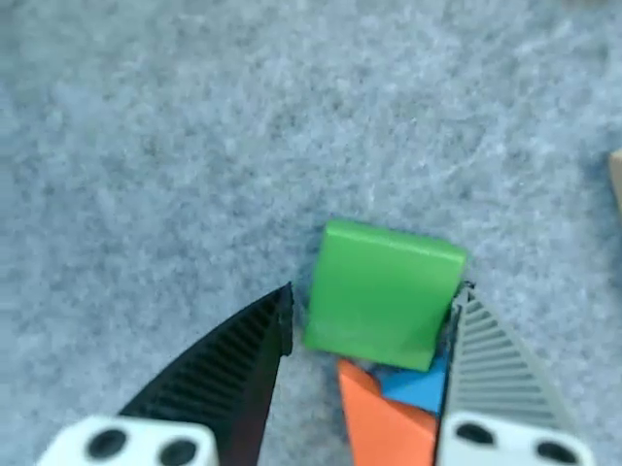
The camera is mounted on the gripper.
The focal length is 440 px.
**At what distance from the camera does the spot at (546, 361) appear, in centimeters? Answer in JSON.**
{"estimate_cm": 12.6}

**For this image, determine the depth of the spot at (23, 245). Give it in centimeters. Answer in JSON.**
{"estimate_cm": 12.1}

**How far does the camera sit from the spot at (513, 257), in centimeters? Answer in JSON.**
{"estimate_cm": 11.6}

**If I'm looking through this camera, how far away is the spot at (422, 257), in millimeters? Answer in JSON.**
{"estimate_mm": 107}

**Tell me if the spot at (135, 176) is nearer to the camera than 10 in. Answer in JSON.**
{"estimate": true}

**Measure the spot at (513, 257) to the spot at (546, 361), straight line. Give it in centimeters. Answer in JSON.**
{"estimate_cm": 3.5}

